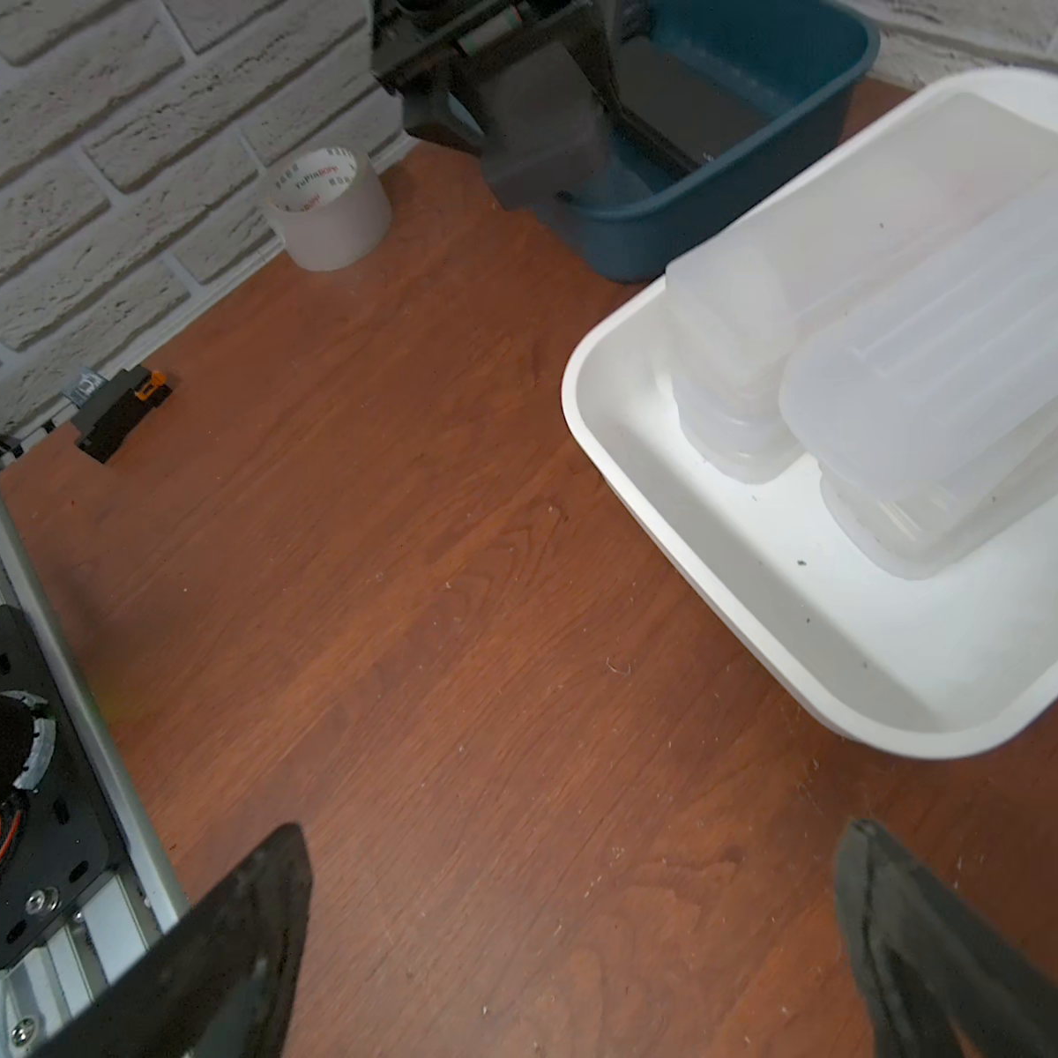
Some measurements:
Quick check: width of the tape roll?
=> 3.6 inches
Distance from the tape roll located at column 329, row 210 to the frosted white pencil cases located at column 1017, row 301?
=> 18.0 inches
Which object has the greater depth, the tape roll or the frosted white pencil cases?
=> The tape roll
